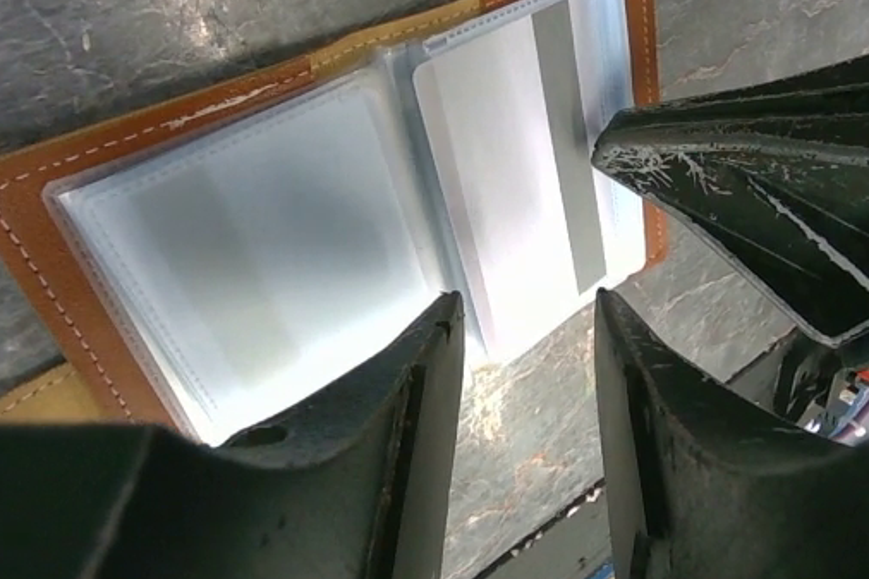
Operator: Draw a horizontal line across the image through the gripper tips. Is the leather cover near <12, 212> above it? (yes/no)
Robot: Yes.
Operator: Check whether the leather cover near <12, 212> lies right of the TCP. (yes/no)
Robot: No.
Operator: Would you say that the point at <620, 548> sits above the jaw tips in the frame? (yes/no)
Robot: No.
